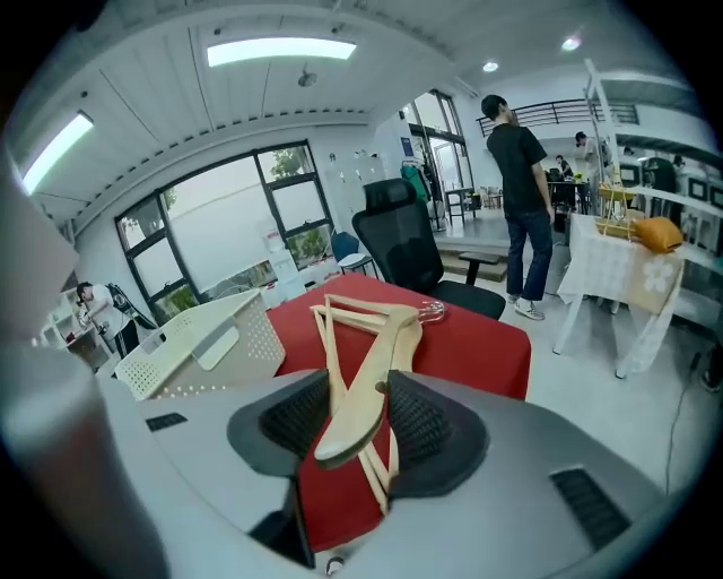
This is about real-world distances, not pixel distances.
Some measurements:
The straight-line distance between the spot at pixel 284,231 and the spot at pixel 215,230 is 1.1 m.
The spot at pixel 280,210 appears at a camera distance of 2.6 m.
Taking depth into account, the spot at pixel 321,184 and the spot at pixel 241,242 are 1.7 m apart.
Relative to the camera, the spot at pixel 321,184 sits at a depth of 2.7 m.
The photo places the spot at pixel 381,230 at a depth of 0.9 m.
The 3D distance between the spot at pixel 381,230 and the spot at pixel 349,169 comes to 2.0 m.
